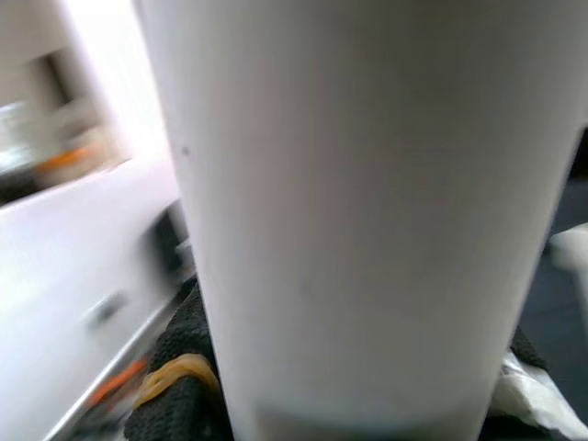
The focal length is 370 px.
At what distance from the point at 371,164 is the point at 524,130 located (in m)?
0.018

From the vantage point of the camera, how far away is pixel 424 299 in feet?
0.162

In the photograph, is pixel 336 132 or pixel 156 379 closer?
pixel 336 132

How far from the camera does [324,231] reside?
0.045m

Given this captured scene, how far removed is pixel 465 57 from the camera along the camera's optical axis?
38 millimetres

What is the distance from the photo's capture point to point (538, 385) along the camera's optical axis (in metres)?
0.063

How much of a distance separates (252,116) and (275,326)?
0.098 feet

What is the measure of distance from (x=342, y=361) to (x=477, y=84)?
0.041 metres

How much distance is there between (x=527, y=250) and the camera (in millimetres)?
53

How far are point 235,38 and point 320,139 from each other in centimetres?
1.4

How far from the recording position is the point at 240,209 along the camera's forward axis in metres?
0.048

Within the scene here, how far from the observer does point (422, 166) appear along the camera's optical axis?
0.041 metres

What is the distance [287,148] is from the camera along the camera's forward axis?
42 millimetres

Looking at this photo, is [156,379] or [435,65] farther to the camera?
[156,379]

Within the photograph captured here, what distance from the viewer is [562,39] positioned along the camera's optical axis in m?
0.039

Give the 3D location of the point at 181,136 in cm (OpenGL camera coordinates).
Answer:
(-1.5, 1.1, -5.0)

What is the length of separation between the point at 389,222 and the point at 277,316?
2.1cm

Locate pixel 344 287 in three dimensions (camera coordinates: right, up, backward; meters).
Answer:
(0.006, -0.009, -0.048)

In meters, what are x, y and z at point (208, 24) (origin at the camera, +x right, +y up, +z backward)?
(-0.010, 0.021, -0.041)

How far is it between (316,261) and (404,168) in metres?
0.016
